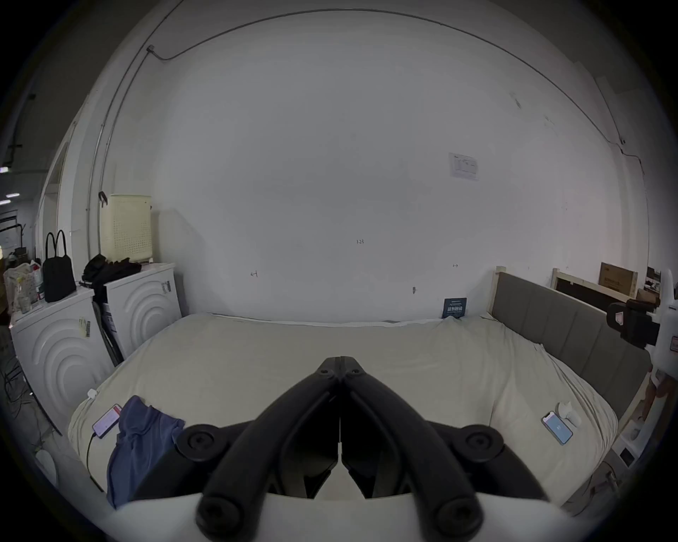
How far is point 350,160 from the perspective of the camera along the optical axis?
3.410ft

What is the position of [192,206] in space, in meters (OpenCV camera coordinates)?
(-1.027, -0.457, 1.122)

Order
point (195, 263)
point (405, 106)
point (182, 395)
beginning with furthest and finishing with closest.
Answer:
point (195, 263) > point (405, 106) > point (182, 395)

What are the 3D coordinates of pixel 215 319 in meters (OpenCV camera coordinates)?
(-0.751, 0.286, 1.047)

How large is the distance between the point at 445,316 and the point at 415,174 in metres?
0.93

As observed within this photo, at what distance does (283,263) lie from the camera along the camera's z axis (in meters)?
1.17

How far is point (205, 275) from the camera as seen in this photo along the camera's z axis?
1213mm

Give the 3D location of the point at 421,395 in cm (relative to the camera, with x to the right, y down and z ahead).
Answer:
(27.3, 41.0, 55.1)

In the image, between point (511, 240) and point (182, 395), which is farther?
point (511, 240)

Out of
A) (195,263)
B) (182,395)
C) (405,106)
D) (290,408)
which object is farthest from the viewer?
(195,263)

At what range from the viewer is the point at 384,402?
6.8 cm

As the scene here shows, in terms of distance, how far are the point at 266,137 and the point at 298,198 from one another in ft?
1.56

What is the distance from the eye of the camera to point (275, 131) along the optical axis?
101.0cm

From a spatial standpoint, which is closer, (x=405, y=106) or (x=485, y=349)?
(x=485, y=349)

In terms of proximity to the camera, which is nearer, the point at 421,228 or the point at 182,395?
the point at 182,395

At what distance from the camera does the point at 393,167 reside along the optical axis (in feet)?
3.41

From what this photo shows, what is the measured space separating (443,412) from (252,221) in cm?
130.9

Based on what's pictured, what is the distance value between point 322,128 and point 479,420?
153.1cm

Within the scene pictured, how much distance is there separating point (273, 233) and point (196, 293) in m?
0.78

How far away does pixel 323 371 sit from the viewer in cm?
9.6

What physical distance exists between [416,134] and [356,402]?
4.462 ft

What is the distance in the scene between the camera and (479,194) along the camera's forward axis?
1040 mm

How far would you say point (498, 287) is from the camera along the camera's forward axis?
1048 mm
